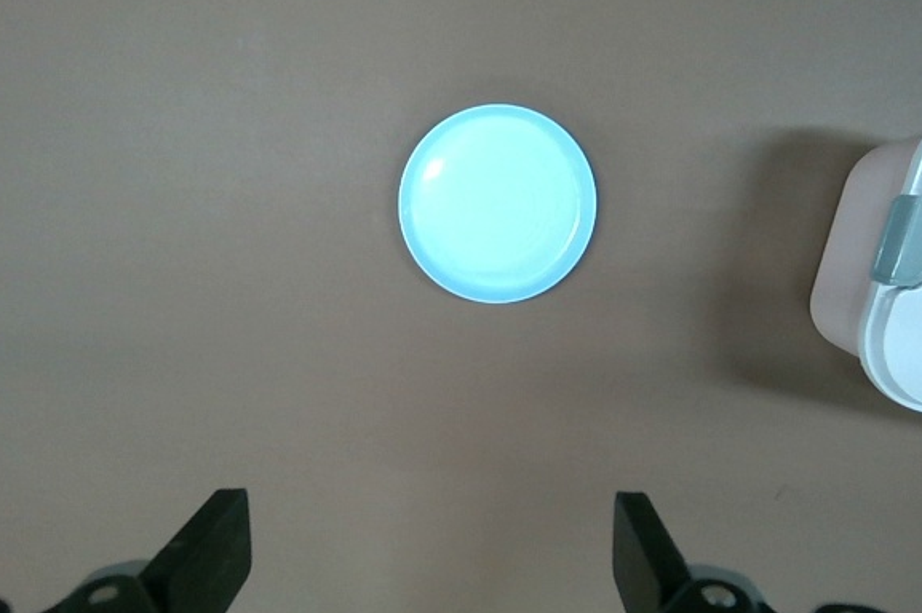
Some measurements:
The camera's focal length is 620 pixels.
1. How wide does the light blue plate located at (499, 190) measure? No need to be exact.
18cm
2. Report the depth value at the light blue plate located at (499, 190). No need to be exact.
59cm
